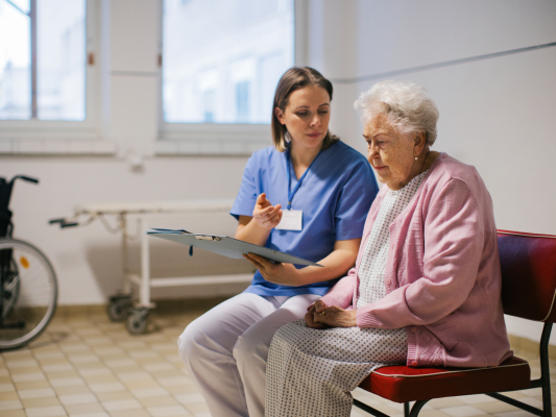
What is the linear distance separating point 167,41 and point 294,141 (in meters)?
2.62

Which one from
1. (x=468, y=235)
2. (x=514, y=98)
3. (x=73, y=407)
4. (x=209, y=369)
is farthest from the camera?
(x=514, y=98)

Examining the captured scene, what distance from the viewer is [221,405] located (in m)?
1.71

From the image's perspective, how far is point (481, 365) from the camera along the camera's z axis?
1334 mm

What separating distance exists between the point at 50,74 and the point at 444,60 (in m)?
2.66

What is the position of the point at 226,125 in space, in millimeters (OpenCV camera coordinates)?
(-394, -639, 4395)

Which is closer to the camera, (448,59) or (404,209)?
(404,209)

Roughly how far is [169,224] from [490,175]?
2134 mm

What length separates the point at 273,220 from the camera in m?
1.65

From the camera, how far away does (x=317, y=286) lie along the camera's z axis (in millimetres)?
1816

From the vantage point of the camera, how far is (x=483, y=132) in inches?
118

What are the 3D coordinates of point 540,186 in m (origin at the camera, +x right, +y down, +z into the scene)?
(1.24, -0.11, 2.70)

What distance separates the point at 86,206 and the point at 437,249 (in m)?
2.54

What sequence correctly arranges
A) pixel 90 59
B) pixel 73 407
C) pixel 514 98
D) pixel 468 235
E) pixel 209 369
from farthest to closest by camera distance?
pixel 90 59 → pixel 514 98 → pixel 73 407 → pixel 209 369 → pixel 468 235

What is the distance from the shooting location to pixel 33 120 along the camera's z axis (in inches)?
156

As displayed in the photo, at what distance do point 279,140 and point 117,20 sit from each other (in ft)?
7.78

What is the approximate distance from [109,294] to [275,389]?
2.78m

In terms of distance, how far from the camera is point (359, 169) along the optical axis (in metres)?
1.81

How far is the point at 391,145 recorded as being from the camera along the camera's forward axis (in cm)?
145

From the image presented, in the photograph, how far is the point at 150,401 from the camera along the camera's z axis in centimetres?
235

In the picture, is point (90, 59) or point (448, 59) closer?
point (448, 59)

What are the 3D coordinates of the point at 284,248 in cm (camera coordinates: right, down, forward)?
(2, 13, 184)
